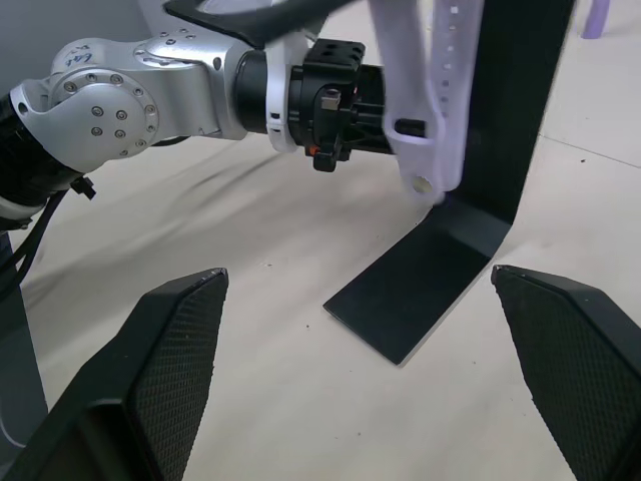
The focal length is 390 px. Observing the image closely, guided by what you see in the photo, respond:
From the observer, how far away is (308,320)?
0.769 ft

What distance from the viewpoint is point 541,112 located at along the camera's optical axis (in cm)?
18.7

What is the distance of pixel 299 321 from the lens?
0.235 m

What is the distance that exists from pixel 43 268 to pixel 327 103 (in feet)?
0.876

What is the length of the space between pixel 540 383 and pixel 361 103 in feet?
0.559

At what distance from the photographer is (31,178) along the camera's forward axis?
9.02 inches

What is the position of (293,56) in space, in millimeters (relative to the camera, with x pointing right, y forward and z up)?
(-14, 210, 96)

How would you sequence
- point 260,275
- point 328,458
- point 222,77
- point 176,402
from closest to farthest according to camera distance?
point 176,402
point 328,458
point 222,77
point 260,275

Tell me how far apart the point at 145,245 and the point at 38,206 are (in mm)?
79

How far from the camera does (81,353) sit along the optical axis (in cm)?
24.6

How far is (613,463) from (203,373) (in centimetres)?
7.6

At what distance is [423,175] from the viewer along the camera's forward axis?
0.193 m

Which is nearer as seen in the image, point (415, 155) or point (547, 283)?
point (547, 283)

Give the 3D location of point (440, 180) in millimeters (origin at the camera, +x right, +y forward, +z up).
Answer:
(59, 193, 27)

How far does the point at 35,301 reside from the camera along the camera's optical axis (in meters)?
0.287

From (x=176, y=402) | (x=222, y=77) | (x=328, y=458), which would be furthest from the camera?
(x=222, y=77)

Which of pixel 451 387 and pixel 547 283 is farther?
pixel 451 387

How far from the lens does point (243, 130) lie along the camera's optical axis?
24.9 centimetres

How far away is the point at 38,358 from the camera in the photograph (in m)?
0.244

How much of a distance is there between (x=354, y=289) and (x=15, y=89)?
0.222 m

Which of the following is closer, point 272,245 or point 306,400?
point 306,400

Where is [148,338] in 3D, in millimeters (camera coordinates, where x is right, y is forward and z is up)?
(-28, 64, -17)

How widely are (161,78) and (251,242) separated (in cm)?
12.4
